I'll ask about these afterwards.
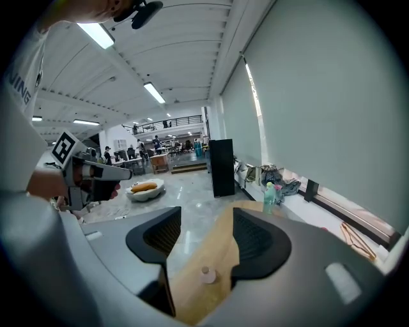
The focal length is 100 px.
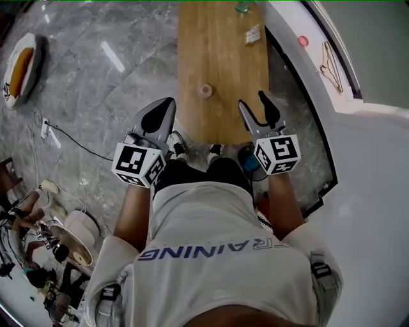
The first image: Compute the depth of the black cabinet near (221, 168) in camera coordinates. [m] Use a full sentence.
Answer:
In camera coordinates, the black cabinet near (221, 168) has a depth of 1.64 m.
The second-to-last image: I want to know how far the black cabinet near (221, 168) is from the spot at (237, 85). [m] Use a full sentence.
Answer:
Taking depth into account, the black cabinet near (221, 168) and the spot at (237, 85) are 1.75 m apart.
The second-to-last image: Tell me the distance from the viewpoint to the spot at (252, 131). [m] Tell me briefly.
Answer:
The camera depth at the spot at (252, 131) is 1.59 m.
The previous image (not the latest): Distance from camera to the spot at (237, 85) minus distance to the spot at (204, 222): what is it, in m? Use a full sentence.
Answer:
How much farther the spot at (237, 85) is than the spot at (204, 222) from the camera: 0.44 m.
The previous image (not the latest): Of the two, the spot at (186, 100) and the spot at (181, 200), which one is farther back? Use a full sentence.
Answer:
Of the pair the spot at (186, 100) and the spot at (181, 200), the one farther out is the spot at (186, 100).
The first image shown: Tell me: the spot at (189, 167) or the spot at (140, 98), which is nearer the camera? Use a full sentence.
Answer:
The nearer to the camera, of the spot at (189, 167) and the spot at (140, 98), is the spot at (140, 98).
